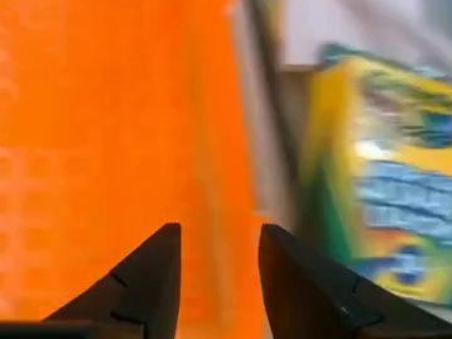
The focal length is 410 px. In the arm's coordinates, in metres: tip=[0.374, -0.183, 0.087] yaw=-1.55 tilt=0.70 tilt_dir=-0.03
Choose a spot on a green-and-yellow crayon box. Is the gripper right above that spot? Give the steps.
Green-and-yellow crayon box: pixel (403, 190)
Going straight down, the gripper lands at: (199, 280)
Gap right in the image ≈ 0.080 m
Gap up in the image ≈ 0.030 m
Image right, in the arm's axes = (cos(yaw), sin(yaw)) = (cos(-1.55), sin(-1.55)) = (0.021, -1.000)
Image up, in the arm's axes = (-sin(yaw), cos(yaw)) = (1.000, 0.021)
Move = gap right × image right + gap up × image up = 0.080 × (0.021, -1.000) + 0.030 × (1.000, 0.021) = (0.032, -0.079) m
Target = tip + move = (0.374, -0.183) + (0.032, -0.079) = (0.406, -0.262) m
Length of the move = √(0.032² + (-0.079)²) = 0.085 m
Lined up (within 0.02 m)? 0.085 ≥ 0.02, so no
